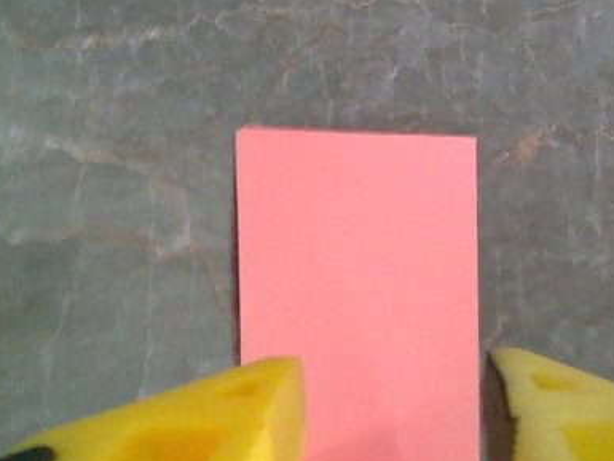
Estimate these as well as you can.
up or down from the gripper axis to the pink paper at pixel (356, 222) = down
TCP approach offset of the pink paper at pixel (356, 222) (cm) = 10.0
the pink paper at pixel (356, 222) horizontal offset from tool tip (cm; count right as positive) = -1.2
